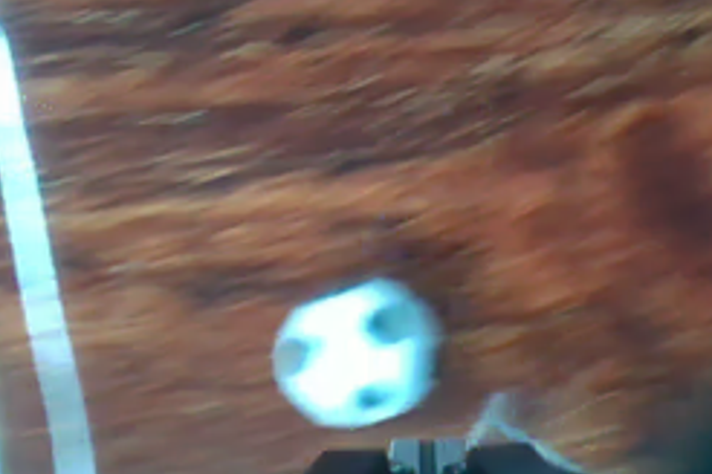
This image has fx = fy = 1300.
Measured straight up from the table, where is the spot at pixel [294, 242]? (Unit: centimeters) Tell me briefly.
It's 0.0 centimetres up.
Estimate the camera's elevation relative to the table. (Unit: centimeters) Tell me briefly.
The camera is at 35.7 centimetres.
